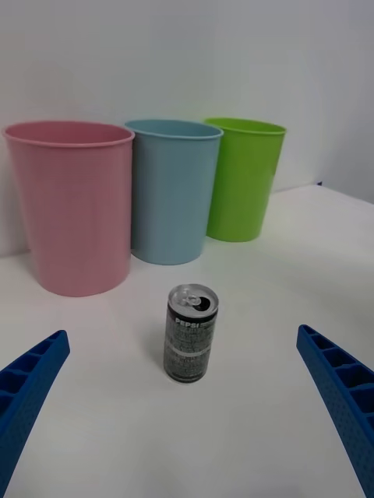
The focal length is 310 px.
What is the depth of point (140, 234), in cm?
52.8
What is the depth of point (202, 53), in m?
0.569
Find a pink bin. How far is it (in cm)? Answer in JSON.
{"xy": [75, 194], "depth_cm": 37.5}
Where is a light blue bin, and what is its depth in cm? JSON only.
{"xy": [173, 175], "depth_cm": 46.0}
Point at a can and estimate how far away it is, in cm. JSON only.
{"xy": [191, 317], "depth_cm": 29.5}
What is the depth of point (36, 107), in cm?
45.5
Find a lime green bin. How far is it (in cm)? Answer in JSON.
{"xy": [247, 159], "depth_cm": 54.9}
